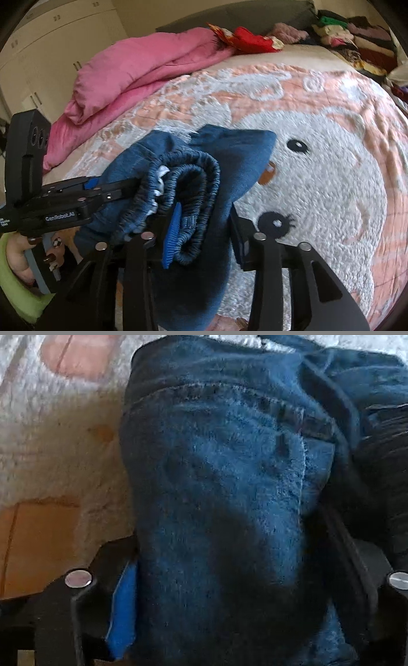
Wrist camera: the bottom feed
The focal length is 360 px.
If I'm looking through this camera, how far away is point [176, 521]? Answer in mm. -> about 97 mm
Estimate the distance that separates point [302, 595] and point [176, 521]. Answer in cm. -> about 4.1 cm
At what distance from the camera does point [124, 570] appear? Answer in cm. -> about 9.1 cm
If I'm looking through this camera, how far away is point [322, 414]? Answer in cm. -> about 12.8 cm
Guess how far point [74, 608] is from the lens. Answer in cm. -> about 7.4 cm
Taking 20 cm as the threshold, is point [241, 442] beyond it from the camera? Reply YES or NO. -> NO
